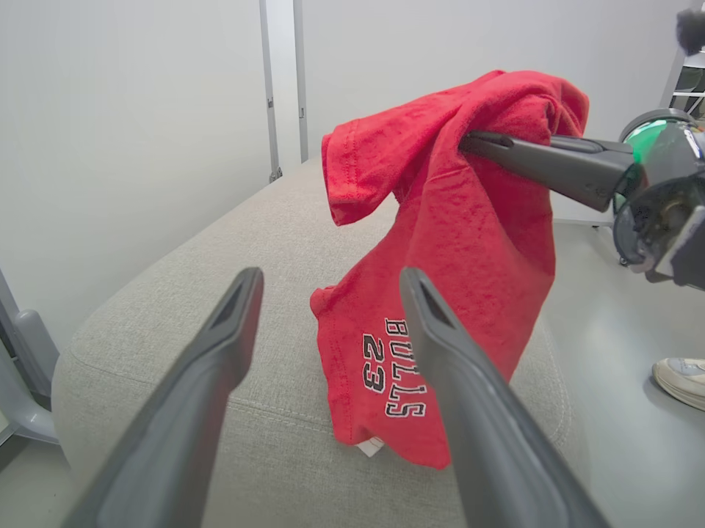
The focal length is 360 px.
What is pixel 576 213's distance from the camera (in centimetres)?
136.0

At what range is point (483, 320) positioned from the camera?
0.193 meters

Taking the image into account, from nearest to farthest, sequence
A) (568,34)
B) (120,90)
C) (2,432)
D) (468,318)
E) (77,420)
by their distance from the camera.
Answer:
(468,318) < (77,420) < (2,432) < (120,90) < (568,34)

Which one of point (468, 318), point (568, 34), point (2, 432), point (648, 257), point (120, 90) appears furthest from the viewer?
point (568, 34)

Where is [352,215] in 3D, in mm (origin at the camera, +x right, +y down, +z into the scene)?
(1, -29, 213)

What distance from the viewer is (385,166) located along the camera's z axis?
20.4 cm

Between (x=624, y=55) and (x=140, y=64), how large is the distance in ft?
4.221

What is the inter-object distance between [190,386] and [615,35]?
4.541 feet

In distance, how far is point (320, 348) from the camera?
267 mm

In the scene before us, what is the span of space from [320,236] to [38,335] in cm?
53.2

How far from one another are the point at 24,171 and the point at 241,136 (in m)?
0.720

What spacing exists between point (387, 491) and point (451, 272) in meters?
0.198

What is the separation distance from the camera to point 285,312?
380mm

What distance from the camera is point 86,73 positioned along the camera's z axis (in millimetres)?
619

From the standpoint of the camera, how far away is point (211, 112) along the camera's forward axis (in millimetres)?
1001

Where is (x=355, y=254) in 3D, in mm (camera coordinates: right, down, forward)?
(4, -13, 474)

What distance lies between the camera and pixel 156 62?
0.779 m

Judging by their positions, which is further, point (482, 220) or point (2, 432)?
point (2, 432)

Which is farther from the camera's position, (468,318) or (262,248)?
(262,248)

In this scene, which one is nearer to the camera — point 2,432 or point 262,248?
point 262,248

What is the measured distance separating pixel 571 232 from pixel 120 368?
59.70 inches

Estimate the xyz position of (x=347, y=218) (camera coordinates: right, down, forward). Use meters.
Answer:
(-0.003, -0.028, 0.214)

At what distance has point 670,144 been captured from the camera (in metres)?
0.149
